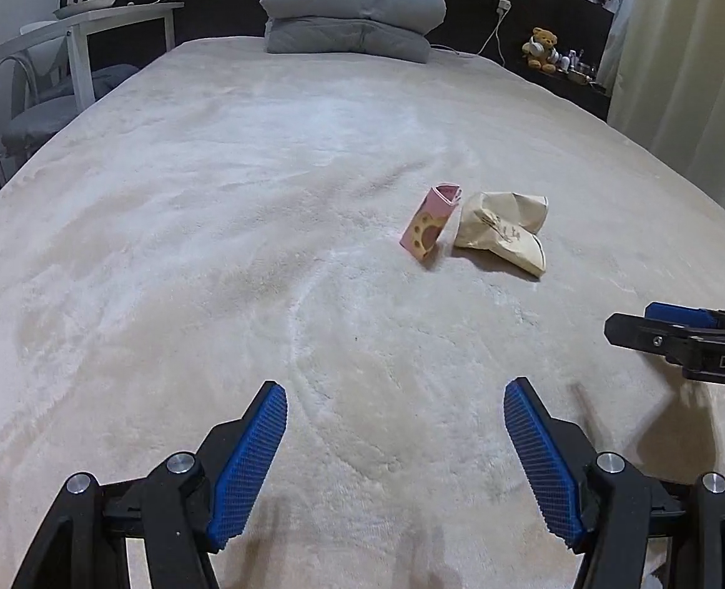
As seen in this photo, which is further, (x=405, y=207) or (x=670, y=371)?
(x=405, y=207)

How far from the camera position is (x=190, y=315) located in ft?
0.74

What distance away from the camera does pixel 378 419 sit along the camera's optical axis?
201 mm

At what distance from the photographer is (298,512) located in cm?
16.1

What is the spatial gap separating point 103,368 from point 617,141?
1.11 metres

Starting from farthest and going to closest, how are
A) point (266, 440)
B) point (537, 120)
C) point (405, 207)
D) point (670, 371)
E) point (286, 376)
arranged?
point (537, 120) → point (405, 207) → point (670, 371) → point (286, 376) → point (266, 440)

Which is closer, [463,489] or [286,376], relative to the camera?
[463,489]

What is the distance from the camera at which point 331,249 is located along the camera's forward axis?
0.999ft

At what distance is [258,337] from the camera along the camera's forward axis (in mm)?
227

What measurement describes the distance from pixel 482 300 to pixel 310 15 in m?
1.33

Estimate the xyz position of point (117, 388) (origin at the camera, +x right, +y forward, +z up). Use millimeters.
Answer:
(-133, 173, -50)

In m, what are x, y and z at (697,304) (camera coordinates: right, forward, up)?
(0.377, 0.315, -0.013)

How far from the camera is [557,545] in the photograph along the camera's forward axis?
0.16 m

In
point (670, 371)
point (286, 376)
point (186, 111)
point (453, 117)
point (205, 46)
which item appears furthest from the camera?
point (205, 46)

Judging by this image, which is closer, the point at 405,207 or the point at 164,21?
the point at 405,207

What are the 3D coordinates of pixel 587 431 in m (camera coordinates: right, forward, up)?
(0.144, 0.209, -0.091)

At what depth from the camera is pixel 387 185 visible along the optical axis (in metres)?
0.38

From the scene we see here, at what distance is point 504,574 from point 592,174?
61.1 cm

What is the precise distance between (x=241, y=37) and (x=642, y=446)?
183.1cm

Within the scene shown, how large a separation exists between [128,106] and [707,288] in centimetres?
98.0

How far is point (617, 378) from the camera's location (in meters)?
0.24

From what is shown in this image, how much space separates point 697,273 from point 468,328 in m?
0.38

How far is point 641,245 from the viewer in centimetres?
38.8
